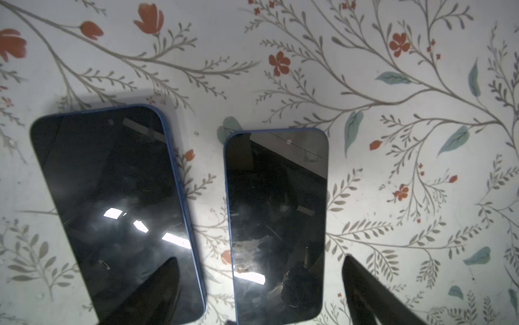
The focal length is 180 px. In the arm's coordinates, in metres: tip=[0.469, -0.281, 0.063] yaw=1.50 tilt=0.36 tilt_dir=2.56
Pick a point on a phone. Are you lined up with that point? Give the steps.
Phone: at (107, 160)
Going straight down, the gripper lands at: (250, 231)
Offset right in the image ≈ -0.086 m
Offset up in the image ≈ 0.049 m
Image right, in the arm's axes = (cos(yaw), sin(yaw)) = (cos(1.50), sin(1.50)) = (0.071, 0.997)
Image up, in the arm's axes = (-sin(yaw), cos(yaw)) = (-0.997, 0.071)
Move = offset right × image right + offset up × image up = -0.086 × (0.071, 0.997) + 0.049 × (-0.997, 0.071) = (-0.055, -0.082) m
New position = tip + move = (0.469, -0.281) + (-0.055, -0.082) = (0.414, -0.363) m
Distance to move = √((-0.055)² + (-0.082)²) = 0.099 m
Lined up (within 0.02 m)? 0.099 ≥ 0.02, so no
